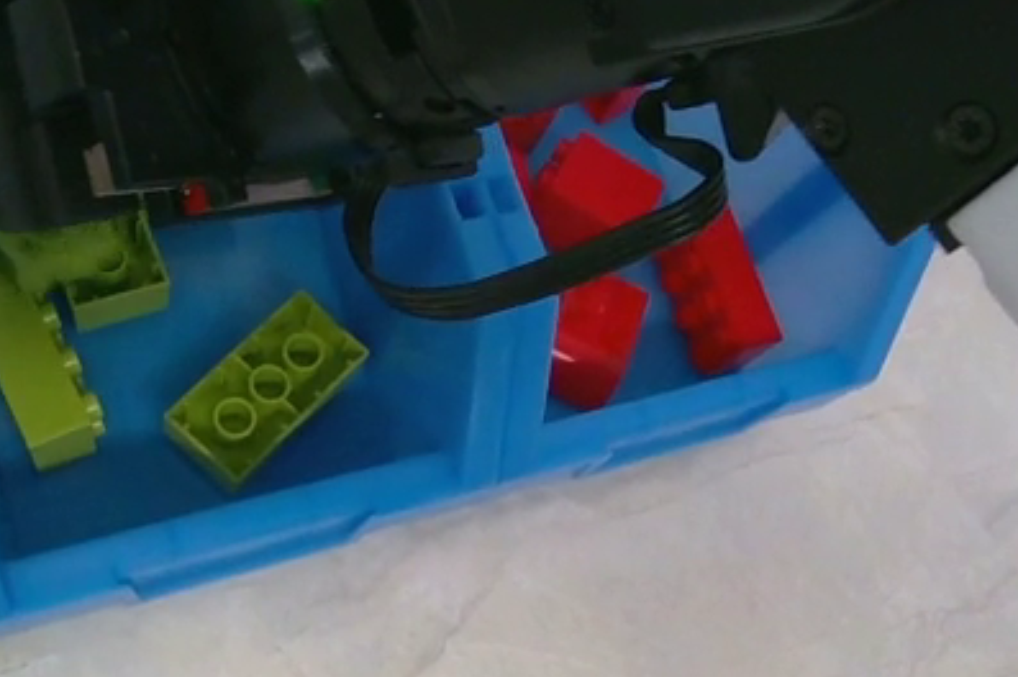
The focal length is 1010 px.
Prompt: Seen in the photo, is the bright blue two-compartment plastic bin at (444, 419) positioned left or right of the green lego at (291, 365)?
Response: Right

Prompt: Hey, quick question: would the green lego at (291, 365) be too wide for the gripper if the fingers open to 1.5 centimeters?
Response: Yes

